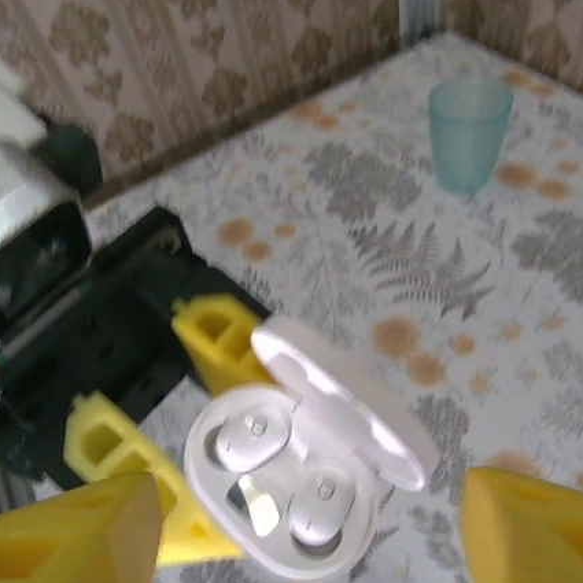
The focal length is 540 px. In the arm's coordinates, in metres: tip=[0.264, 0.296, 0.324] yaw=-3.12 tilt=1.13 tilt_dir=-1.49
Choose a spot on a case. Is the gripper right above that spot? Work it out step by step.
Case: pixel (287, 491)
Where the gripper would land: (341, 569)
Gap right in the picture ≈ -0.013 m
Gap up in the picture ≈ 0.018 m
Picture right, in the arm's axes = (cos(yaw), sin(yaw)) = (cos(-3.12), sin(-3.12)) = (-1.000, -0.022)
Picture up, in the arm's axes = (-sin(yaw), cos(yaw)) = (0.022, -1.000)
Move = gap right × picture right + gap up × picture up = -0.013 × (-1.000, -0.022) + 0.018 × (0.022, -1.000) = (0.013, -0.018) m
Goal = tip + move = (0.264, 0.296) + (0.013, -0.018) = (0.277, 0.278) m
Distance to move = √(0.013² + (-0.018)²) = 0.022 m
Lined up (within 0.02 m)? 0.022 ≥ 0.02, so no
